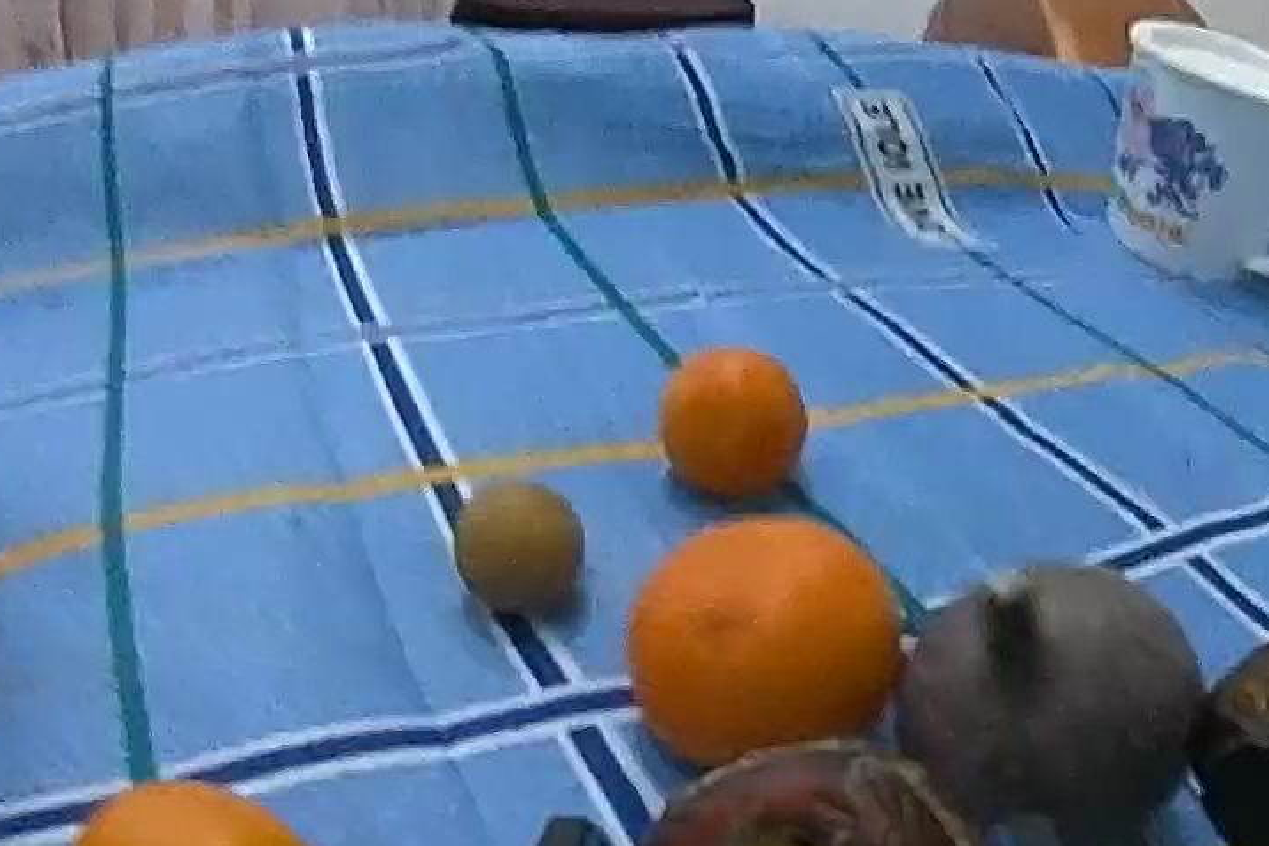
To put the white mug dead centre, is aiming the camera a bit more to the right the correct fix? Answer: yes
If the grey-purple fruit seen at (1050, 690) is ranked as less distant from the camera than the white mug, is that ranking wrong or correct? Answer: correct
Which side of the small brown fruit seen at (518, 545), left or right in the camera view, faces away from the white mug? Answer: left
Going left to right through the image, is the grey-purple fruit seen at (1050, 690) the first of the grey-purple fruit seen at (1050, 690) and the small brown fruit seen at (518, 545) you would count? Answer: no
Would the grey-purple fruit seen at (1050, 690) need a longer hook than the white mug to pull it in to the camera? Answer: no
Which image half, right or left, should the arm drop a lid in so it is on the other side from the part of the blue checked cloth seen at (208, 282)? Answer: right
